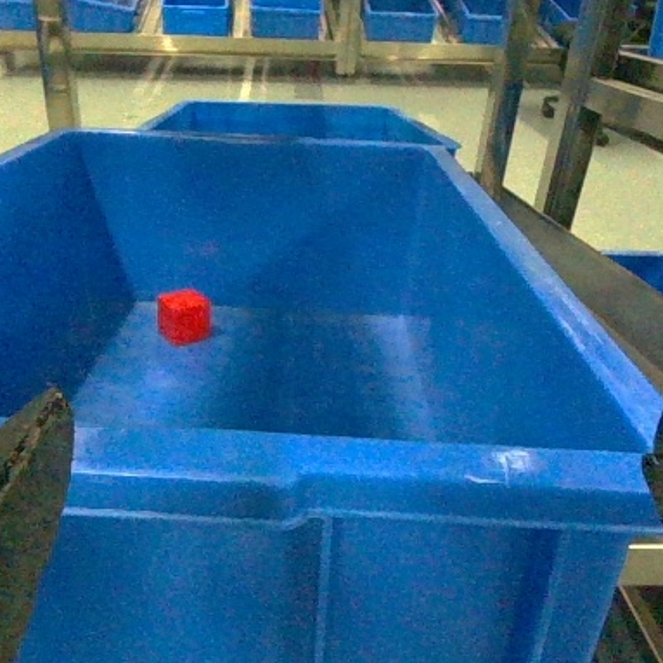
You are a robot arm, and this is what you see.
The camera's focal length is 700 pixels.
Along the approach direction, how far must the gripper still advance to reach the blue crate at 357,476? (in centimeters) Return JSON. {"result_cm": 5.3}
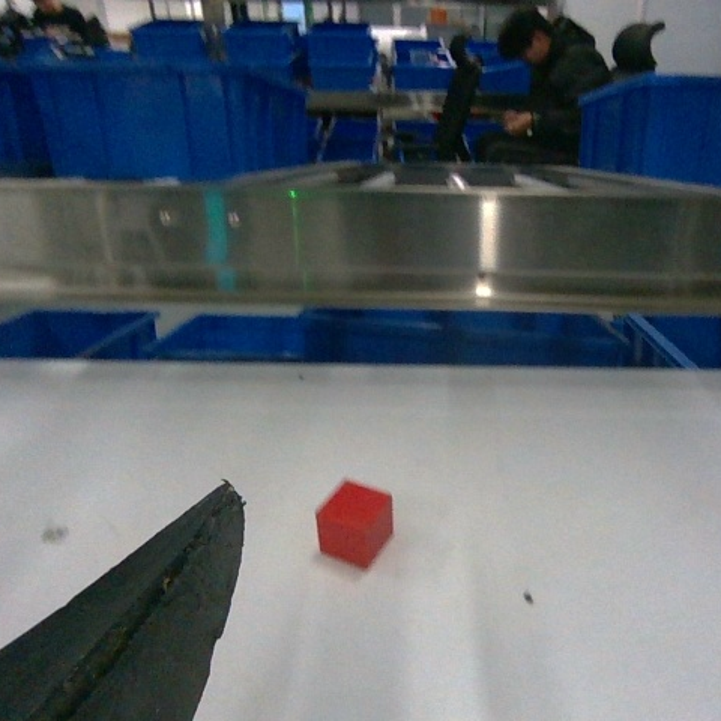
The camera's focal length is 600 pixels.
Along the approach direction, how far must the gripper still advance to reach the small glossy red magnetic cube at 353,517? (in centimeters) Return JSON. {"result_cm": 19.0}
